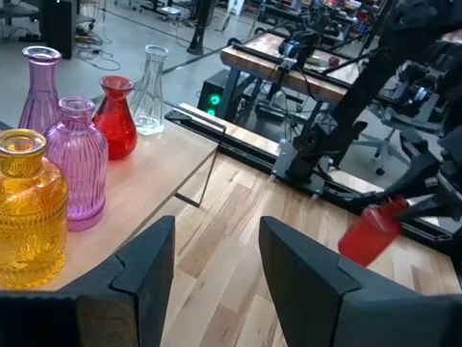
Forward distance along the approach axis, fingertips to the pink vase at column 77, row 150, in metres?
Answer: 0.17 m or so.
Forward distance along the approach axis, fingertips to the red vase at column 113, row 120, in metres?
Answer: 0.31 m or so.
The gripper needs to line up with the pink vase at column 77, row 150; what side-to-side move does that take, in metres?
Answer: My estimate is 0.11 m to the left.
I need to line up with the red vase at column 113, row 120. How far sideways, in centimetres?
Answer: Best guess: 12 cm to the left.
